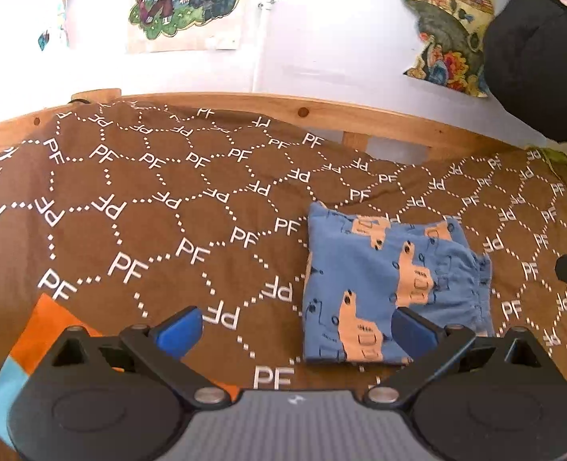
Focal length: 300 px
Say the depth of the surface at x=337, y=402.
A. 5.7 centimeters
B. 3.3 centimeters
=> A
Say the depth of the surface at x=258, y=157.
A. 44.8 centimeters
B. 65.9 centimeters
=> A
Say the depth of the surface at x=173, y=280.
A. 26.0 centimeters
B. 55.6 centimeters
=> A
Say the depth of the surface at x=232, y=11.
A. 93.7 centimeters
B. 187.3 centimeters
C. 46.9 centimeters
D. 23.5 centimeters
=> C
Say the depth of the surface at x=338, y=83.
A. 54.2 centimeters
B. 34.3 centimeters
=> A
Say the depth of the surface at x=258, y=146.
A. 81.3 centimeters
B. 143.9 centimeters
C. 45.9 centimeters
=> C
